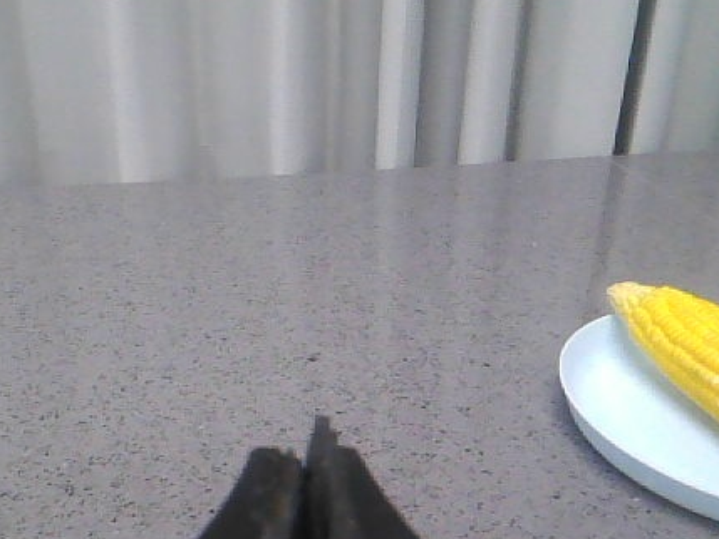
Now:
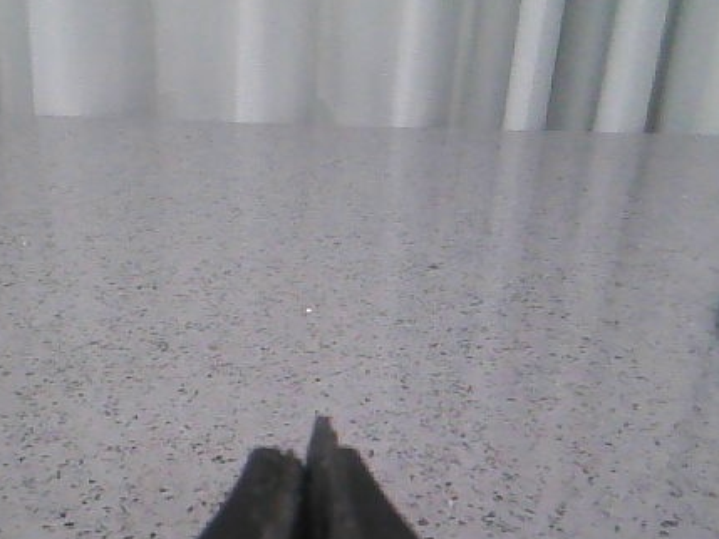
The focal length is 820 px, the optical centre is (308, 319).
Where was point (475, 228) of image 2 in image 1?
[349, 303]
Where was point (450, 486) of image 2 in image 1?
out of view
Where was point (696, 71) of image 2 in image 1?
[546, 97]
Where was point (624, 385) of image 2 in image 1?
[472, 481]
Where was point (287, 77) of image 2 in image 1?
[167, 133]
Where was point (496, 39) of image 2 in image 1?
[362, 83]
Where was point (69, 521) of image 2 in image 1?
out of view
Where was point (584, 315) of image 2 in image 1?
[441, 402]
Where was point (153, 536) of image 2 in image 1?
out of view
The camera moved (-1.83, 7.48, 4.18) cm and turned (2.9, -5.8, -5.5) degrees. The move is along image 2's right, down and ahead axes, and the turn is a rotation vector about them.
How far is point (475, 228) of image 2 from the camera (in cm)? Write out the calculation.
Match in image 1: (349, 303)
Lens distortion: small
Without the rotation = (349, 303) rotated by (-2.9, 5.8, 5.5) degrees = (432, 353)
Shift in y = 353 - 228 = 125 px
Pixels from centre = 353 - 319 = 34 px
Depth = (focal length × move down - pixels from centre × move ahead) / shift = (820 × 7.48 - 34 × 4.18) / 125 = (6133.6 - 142.12) / 125 = 5991.48 / 125 = 47.9 cm
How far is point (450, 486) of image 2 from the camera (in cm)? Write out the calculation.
Match in image 1: out of view, so can't triangulate
Depth ≈ 25.3 cm
